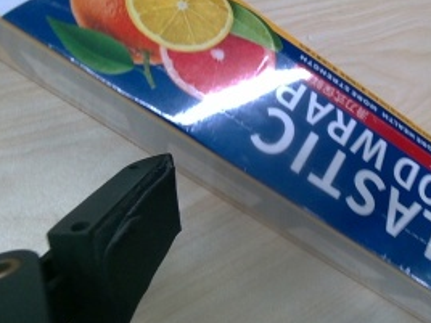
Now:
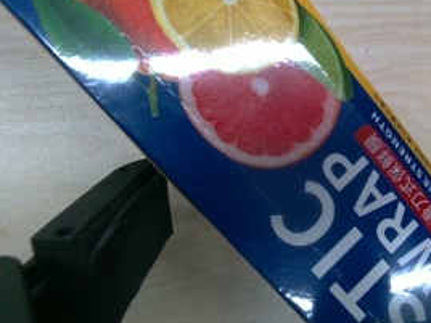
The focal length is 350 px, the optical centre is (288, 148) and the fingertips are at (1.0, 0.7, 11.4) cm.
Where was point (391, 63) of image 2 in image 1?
[329, 43]
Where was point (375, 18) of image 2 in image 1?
[307, 14]
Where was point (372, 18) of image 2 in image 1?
[305, 14]
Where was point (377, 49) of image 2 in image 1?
[315, 35]
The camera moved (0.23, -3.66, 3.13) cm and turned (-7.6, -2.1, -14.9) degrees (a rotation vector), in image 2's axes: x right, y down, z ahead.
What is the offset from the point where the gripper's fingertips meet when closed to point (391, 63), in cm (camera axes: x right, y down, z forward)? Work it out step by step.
Same point in image 1: (329, 43)
Lens distortion: small
With the camera's turn undone = (329, 43) rotated by (7.6, 2.1, 14.9) degrees = (378, 7)
Parallax in y = 7 − 63 = -56 px
Pixels from centre = 7 − 148 = -141 px
Depth = (focal length × move down − pixels from centre × move ahead) ÷ parallax = (350 × (-3.66) − (-141) × 3.13) ÷ (-56) = (-1281 − (-441.33)) ÷ (-56) = -839.67 ÷ (-56) = 15.0 cm
Right of the camera = (x − centre x) × depth ÷ focal length = (391 − 288) × 15.0 ÷ 350 = 4.4 cm
Down from the camera = (y − centre y) × depth ÷ focal length = (63 − 148) × 15.0 ÷ 350 = -3.6 cm
Offset = (right, down, depth) − fingertips = (4.4, -3.6, 15.0) − (1.0, 0.7, 11.4) = (3.4, -4.3, 3.6) cm
Between the fingers? no
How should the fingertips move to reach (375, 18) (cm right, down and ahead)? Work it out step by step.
Same point in image 1: (307, 14)
Lens distortion: small
With the camera's turn undone = (307, 14) rotated by (7.6, 2.1, 14.9) degrees = (364, -31)
Parallax in y = -31 − 18 = -49 px
Pixels from centre = -31 − 148 = -179 px
Depth = (focal length × move down − pixels from centre × move ahead) ÷ parallax = (350 × (-3.66) − (-179) × 3.13) ÷ (-49) = (-1281 − (-560.27)) ÷ (-49) = -720.73 ÷ (-49) = 14.7 cm
Right of the camera = (x − centre x) × depth ÷ focal length = (375 − 288) × 14.7 ÷ 350 = 3.7 cm
Down from the camera = (y − centre y) × depth ÷ focal length = (18 − 148) × 14.7 ÷ 350 = -5.5 cm
Offset = (right, down, depth) − fingertips = (3.7, -5.5, 14.7) − (1.0, 0.7, 11.4) = (2.7, -6.2, 3.3) cm
Between the fingers? no
